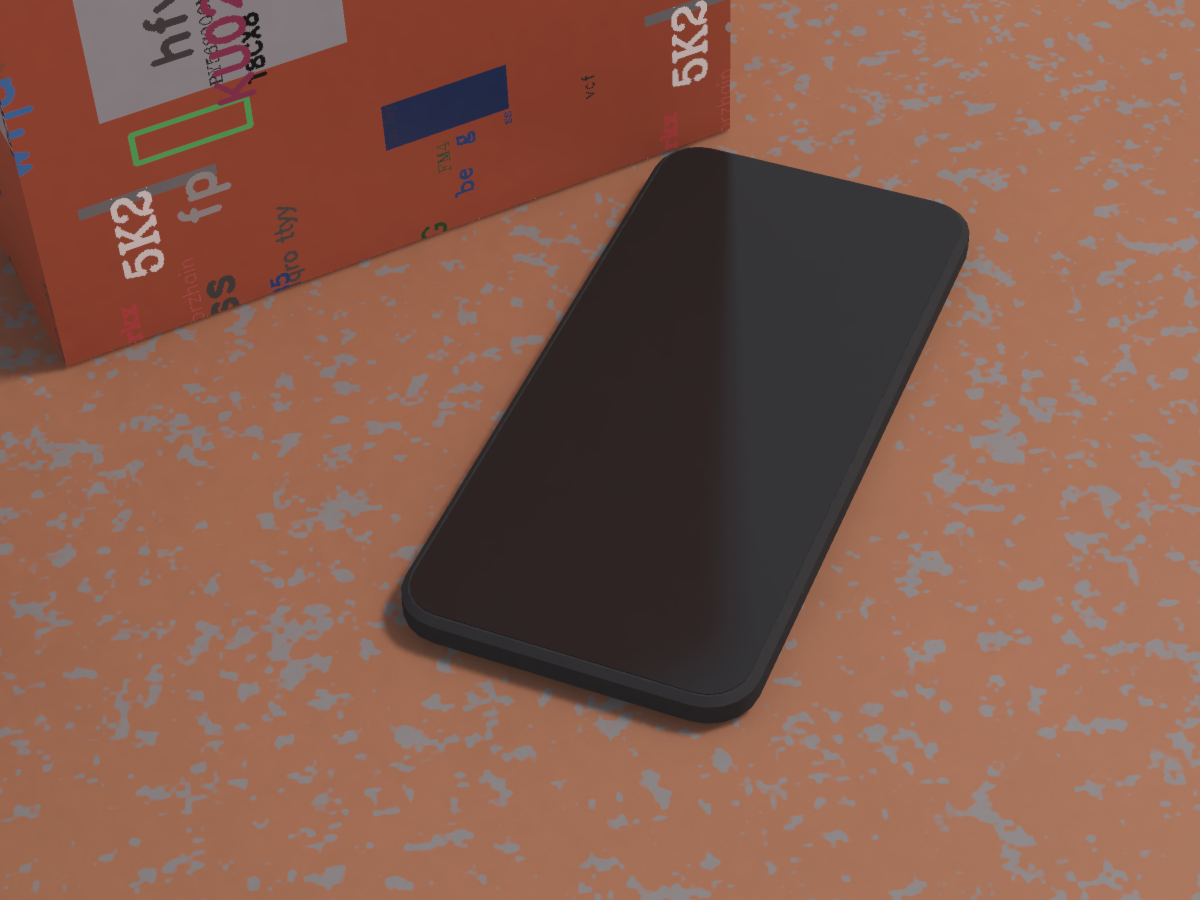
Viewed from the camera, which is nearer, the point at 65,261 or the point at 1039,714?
the point at 1039,714

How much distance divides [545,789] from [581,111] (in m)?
0.181

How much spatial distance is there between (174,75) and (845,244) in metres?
0.156

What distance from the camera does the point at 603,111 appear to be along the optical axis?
619 millimetres

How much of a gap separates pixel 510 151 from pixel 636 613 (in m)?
0.137

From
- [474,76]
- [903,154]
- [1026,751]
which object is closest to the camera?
[1026,751]

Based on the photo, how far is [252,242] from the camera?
59.4cm

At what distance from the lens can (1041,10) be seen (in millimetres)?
673

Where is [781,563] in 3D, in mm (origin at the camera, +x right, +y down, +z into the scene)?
(37, 23, 534)

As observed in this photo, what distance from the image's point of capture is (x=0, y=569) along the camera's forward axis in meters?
0.551

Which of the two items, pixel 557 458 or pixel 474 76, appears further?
pixel 474 76

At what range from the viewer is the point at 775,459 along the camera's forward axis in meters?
0.555

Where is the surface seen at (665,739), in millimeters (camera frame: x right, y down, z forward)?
(13, 57, 515)

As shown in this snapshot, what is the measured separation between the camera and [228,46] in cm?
55.6

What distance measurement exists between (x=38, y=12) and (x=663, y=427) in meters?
0.155

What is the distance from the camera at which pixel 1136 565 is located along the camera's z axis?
0.542 m

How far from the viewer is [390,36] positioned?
0.575m
